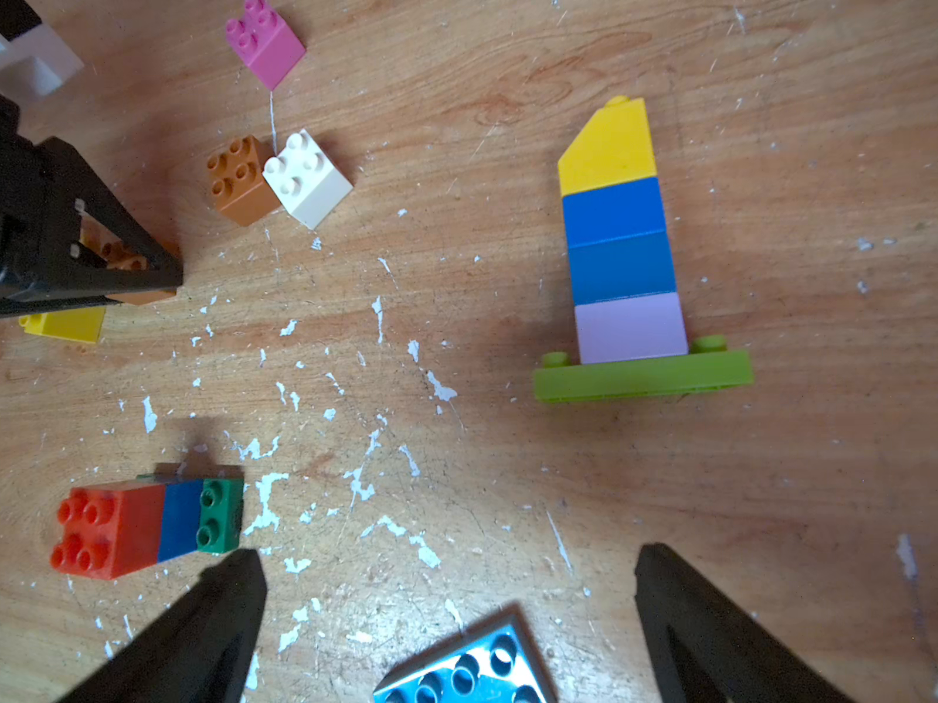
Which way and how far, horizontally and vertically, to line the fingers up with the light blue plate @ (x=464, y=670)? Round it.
right: 0.01 meters, down: 0.08 meters

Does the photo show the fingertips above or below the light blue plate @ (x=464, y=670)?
above

